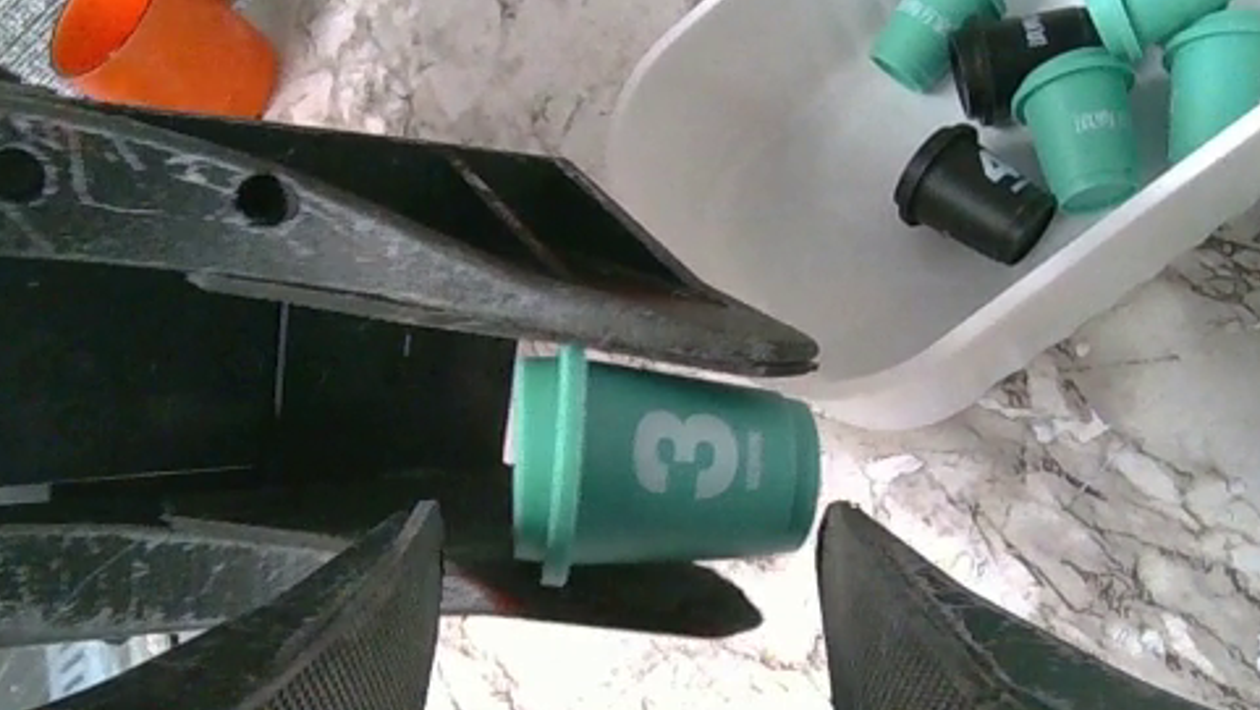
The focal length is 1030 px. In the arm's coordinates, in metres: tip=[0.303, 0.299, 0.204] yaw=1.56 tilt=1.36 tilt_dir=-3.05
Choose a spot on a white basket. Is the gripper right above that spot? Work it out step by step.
White basket: pixel (763, 140)
Spot straight below the gripper: (606, 539)
Offset right in the image ≈ -0.030 m, ignoring height (the point only appears right of the landing spot because of the viewpoint)
Offset up in the image ≈ 0.221 m
Image right, in the arm's axes = (cos(yaw), sin(yaw)) = (cos(1.56), sin(1.56)) = (0.011, 1.000)
Image up, in the arm's axes = (-sin(yaw), cos(yaw)) = (-1.000, 0.011)
Move = offset right · image right + offset up · image up = -0.030 · (0.011, 1.000) + 0.221 · (-1.000, 0.011) = (-0.221, -0.028) m
Goal = tip + move = (0.303, 0.299) + (-0.221, -0.028) = (0.082, 0.271) m
Length of the move = √((-0.221)² + (-0.028)²) = 0.223 m
Lined up (within 0.02 m)? 0.223 ≥ 0.02, so no
